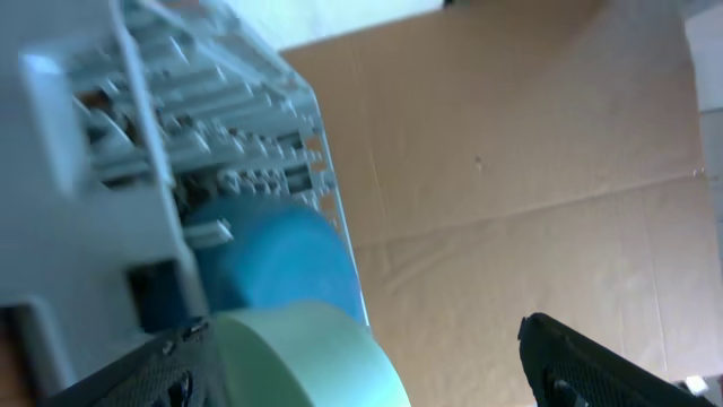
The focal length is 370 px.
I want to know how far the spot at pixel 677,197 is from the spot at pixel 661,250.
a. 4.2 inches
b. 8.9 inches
a
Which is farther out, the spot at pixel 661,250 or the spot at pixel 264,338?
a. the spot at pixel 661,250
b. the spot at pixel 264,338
a
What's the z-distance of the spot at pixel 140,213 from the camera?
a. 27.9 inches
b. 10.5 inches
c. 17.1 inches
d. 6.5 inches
d
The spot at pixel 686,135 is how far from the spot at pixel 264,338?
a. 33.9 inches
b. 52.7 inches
a
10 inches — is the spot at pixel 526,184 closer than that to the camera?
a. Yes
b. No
b
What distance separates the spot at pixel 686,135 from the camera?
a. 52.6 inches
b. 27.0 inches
b
